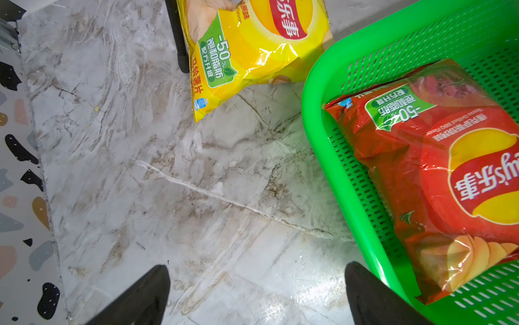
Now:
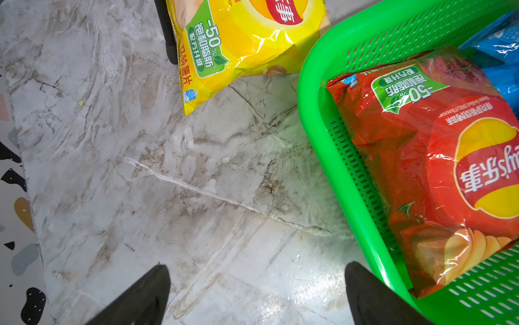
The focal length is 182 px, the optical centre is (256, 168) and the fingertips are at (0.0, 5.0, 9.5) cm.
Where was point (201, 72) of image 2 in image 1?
[211, 83]
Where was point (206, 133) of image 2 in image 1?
[214, 138]
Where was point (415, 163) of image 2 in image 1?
[411, 174]
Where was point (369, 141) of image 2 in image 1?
[369, 155]
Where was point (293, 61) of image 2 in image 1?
[297, 72]
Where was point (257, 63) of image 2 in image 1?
[263, 74]
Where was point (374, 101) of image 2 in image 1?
[368, 120]
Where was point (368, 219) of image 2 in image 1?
[366, 223]
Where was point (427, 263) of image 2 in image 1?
[432, 270]
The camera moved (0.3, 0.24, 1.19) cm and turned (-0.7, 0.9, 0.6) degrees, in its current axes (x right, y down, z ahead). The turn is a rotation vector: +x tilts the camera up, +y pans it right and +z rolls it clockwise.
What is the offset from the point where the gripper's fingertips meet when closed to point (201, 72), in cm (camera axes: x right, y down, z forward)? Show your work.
In image 1: (211, 83)
Lens distortion: small
Corrected for the turn = (211, 83) rotated by (0.7, -0.9, -0.6) degrees = (207, 80)
Disparity in y = 80 - 72 = 8 px, too small to triangulate
Depth by eye: about 19.1 cm
Right of the camera: about -5.8 cm
Down from the camera: about -9.4 cm
From the fingertips = (right, down, depth) - fingertips = (-5.8, -9.4, 19.1) - (0.0, 5.0, 9.5) = (-5.8, -14.4, 9.6) cm
Is that point where the fingertips would close? no
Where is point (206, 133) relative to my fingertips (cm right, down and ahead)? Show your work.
In image 1: (214, 138)
Lens distortion: small
Corrected for the turn = (214, 138) rotated by (0.7, -0.9, -0.6) degrees = (211, 136)
Disparity in x = 211 - 206 = 5 px, too small to triangulate
Depth by eye: about 25.1 cm
Right of the camera: about -6.9 cm
Down from the camera: about -4.6 cm
From the fingertips = (right, down, depth) - fingertips = (-6.9, -4.6, 25.1) - (0.0, 5.0, 9.5) = (-6.9, -9.6, 15.6) cm
Is that point where the fingertips would close? no
